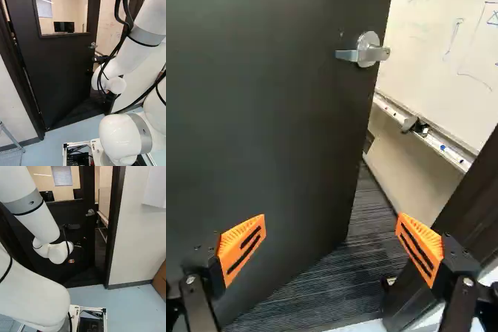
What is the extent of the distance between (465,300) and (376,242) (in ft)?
3.738

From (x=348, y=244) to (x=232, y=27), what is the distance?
3.665 feet

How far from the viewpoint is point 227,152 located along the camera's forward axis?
405mm

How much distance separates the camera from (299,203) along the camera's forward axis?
0.645 meters

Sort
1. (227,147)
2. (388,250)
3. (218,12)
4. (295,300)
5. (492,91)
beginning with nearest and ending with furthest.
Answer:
1. (218,12)
2. (227,147)
3. (492,91)
4. (295,300)
5. (388,250)

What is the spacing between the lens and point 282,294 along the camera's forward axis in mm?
850

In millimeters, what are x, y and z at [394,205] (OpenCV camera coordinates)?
(462, 300, 1321)

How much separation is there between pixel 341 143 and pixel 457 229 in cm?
40.0

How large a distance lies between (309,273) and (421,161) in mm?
937

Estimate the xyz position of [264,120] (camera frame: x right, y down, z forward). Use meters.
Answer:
(-0.159, -0.106, 0.413)

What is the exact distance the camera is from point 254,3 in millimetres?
303

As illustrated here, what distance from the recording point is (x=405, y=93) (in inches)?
42.53

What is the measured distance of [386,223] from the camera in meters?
1.250

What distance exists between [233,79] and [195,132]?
12.9 cm

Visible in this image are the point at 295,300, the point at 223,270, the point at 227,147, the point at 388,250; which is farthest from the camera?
the point at 388,250

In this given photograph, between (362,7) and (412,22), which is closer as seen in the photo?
(362,7)

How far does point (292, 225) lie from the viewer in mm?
687

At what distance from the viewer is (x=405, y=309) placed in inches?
23.40

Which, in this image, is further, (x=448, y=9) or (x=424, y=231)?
(x=448, y=9)

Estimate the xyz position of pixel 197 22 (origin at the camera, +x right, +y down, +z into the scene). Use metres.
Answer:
(-0.208, -0.221, 0.275)

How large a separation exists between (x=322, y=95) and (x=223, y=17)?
244 mm

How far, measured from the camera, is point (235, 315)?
2.415 ft

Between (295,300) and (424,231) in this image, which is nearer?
(424,231)
